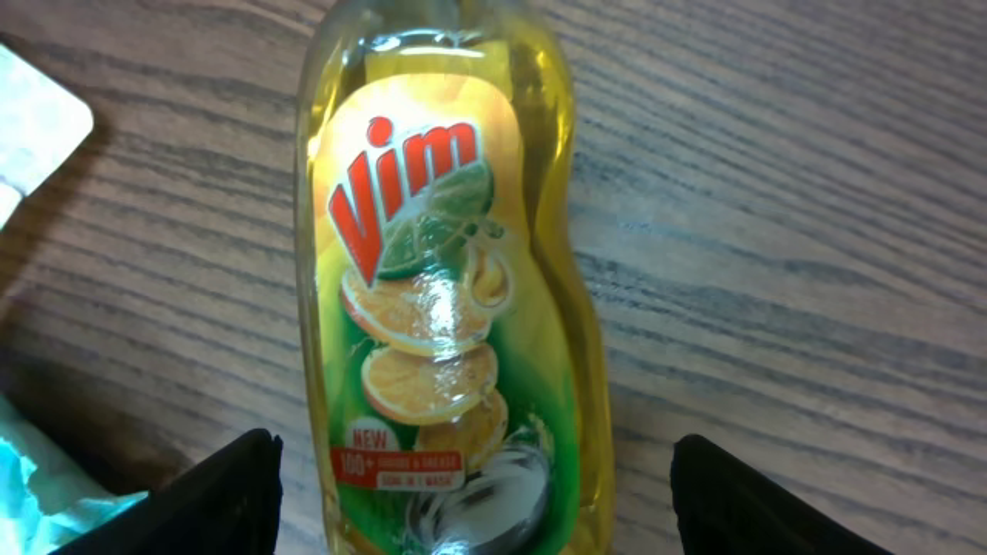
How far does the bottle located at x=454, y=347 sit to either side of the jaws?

It comes to 6 millimeters left.

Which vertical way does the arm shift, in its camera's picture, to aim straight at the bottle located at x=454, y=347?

Up, toward the bottle located at x=454, y=347.

